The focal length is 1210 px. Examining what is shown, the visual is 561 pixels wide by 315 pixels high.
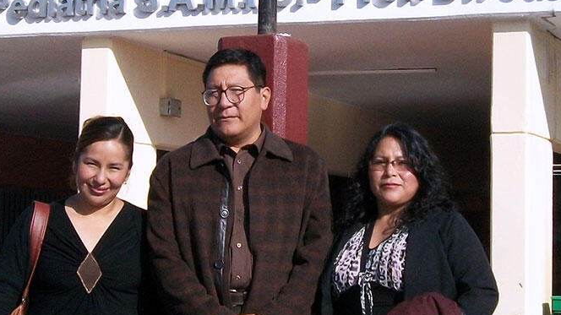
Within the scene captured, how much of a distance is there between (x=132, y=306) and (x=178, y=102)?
825 cm

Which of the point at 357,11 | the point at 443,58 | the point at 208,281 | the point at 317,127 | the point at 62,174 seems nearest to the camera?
the point at 208,281

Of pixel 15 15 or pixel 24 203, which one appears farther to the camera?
pixel 24 203

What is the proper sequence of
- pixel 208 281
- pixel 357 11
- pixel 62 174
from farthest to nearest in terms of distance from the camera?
pixel 62 174 → pixel 357 11 → pixel 208 281

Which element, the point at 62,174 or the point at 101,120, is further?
the point at 62,174

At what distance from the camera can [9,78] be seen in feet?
46.4

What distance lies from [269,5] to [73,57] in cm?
760

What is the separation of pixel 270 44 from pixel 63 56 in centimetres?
800

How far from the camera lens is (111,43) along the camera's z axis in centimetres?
1129

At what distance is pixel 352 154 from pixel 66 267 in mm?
12541

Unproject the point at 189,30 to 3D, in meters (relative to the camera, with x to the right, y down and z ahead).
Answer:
(-0.81, -1.13, 10.85)

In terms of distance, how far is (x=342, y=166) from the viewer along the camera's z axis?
1602 centimetres

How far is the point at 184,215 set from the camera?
12.8 feet

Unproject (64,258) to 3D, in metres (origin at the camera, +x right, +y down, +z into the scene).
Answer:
(-0.73, 0.34, 4.08)

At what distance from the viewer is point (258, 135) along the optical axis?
13.3 ft

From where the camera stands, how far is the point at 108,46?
11.3 meters

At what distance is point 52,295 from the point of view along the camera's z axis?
4096mm

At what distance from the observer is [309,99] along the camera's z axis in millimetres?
15432

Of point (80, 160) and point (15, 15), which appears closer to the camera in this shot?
point (80, 160)

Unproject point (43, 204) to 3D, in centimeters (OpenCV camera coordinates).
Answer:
(-82, 16, 423)

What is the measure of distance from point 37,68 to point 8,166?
7.72 metres

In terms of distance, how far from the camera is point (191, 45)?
38.5 ft

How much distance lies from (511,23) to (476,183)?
35.2ft
